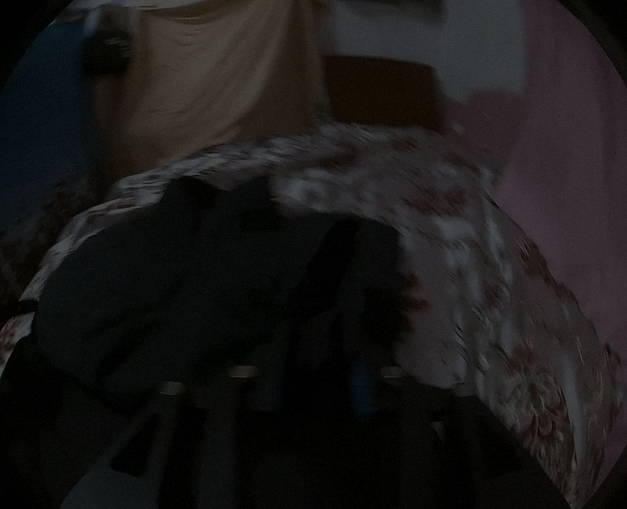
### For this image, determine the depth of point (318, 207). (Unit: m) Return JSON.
{"estimate_m": 0.426}

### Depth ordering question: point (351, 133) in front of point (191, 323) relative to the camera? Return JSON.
{"estimate": false}

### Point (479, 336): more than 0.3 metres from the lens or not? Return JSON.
{"estimate": false}

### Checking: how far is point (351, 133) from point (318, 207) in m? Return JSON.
{"estimate_m": 0.840}

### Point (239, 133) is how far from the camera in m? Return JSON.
{"estimate_m": 0.908}

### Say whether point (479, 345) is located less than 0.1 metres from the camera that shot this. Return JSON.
{"estimate": false}

